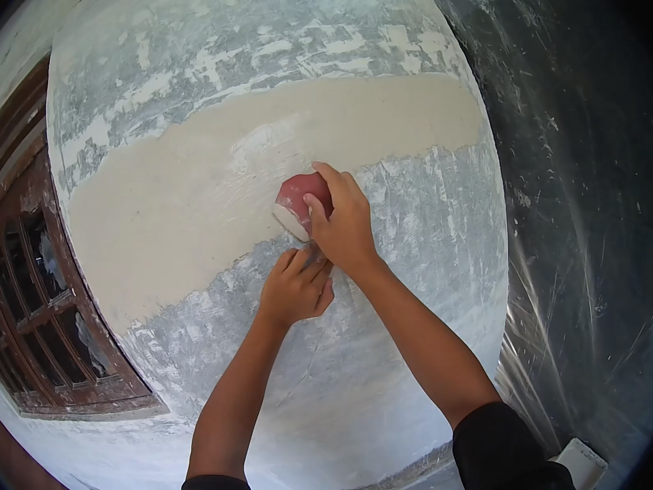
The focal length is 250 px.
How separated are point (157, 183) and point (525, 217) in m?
0.79

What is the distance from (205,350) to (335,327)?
23.9 cm

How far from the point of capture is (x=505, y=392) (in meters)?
0.81

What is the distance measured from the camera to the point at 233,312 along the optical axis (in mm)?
376

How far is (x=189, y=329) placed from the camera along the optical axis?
1.188 ft

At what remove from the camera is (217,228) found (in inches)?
13.71

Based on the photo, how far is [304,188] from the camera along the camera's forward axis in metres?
0.33

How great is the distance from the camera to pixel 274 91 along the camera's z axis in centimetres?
32.5

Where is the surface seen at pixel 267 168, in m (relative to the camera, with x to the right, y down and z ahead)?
(-0.086, -0.114, 0.352)

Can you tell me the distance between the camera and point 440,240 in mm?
456

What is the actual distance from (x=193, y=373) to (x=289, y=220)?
34.0cm

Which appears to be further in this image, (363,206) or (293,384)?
(293,384)

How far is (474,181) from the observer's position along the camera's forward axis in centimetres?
45.1

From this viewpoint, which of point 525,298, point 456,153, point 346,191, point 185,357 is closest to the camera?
point 346,191

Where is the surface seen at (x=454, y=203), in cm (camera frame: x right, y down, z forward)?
(25.5, -8.3, 44.8)

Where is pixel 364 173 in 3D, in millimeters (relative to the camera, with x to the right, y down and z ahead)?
(61, -115, 391)

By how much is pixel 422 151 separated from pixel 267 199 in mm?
285

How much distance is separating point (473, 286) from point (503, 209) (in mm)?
200

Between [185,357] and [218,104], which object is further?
[185,357]

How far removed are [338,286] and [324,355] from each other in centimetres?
13.9

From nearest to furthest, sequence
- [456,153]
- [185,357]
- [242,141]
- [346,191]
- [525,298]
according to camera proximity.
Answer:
[346,191], [242,141], [185,357], [456,153], [525,298]

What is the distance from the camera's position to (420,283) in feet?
1.52
